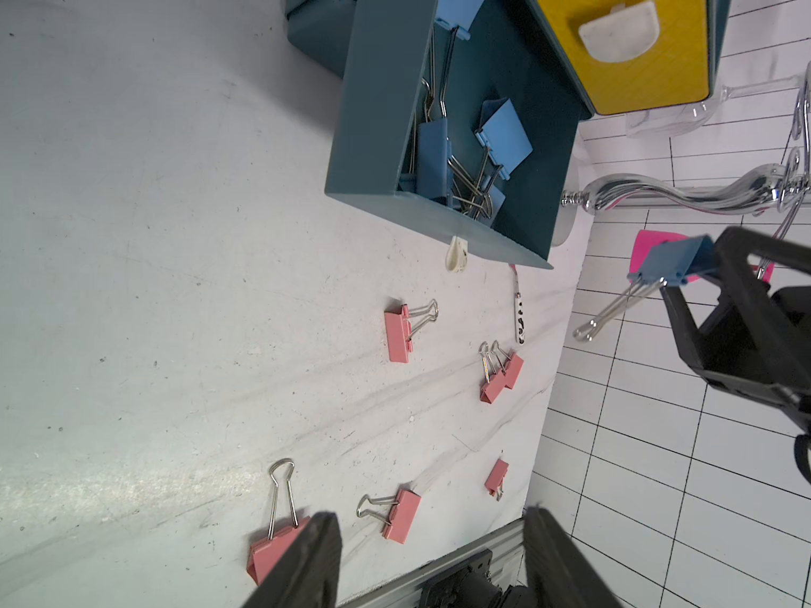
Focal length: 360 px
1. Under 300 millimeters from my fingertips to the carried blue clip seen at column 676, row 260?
yes
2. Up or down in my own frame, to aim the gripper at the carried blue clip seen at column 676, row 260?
up
